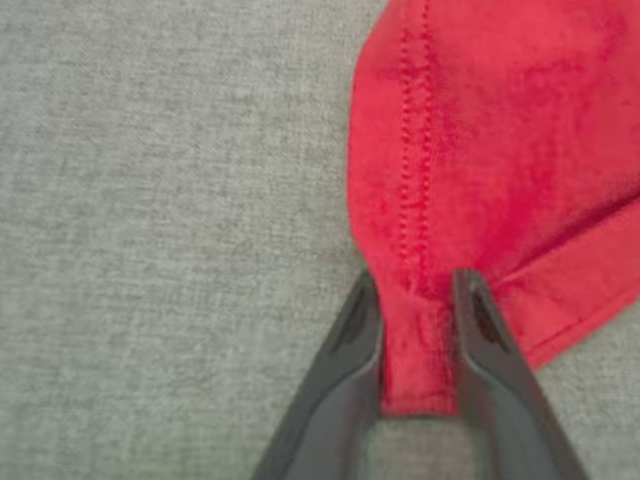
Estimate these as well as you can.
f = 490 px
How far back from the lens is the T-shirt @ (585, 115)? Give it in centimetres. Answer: The z-distance from the camera to the T-shirt @ (585, 115) is 9.7 cm.
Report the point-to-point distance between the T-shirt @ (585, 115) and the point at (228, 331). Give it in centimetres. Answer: The distance of the T-shirt @ (585, 115) from the point at (228, 331) is about 8.5 cm.
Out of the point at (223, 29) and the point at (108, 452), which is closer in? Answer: Checking the point at (223, 29) against the point at (108, 452), the one with less depth is the point at (108, 452).
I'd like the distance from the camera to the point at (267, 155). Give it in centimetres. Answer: The depth at the point at (267, 155) is 11.0 cm.
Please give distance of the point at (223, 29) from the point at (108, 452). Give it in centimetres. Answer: Measured in 3D, the distance from the point at (223, 29) to the point at (108, 452) is 10.0 cm.
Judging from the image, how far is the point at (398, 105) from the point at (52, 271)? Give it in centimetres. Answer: As the crow flies, the point at (398, 105) to the point at (52, 271) is 7.7 cm.
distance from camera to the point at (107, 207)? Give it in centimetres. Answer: The point at (107, 207) appears at a camera distance of 10.7 cm.
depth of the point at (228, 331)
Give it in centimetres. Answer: The point at (228, 331) sits 9.3 cm from the camera.
